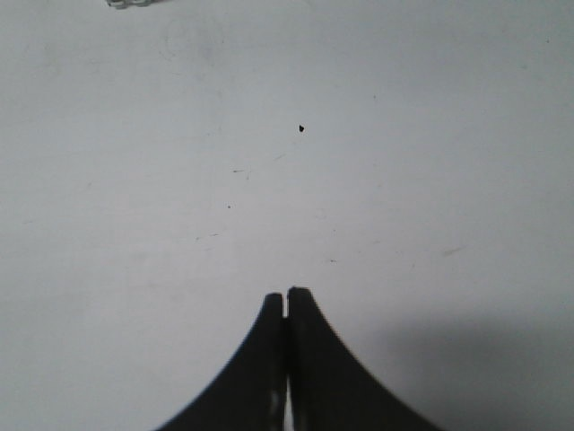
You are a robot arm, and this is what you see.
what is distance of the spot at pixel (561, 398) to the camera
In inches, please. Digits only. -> 11.1
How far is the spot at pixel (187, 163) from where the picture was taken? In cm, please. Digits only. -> 32.5
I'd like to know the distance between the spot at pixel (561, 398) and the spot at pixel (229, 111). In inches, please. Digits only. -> 11.6
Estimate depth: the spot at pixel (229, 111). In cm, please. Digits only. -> 33.4
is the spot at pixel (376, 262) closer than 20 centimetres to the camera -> no
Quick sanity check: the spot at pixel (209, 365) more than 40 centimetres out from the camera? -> no
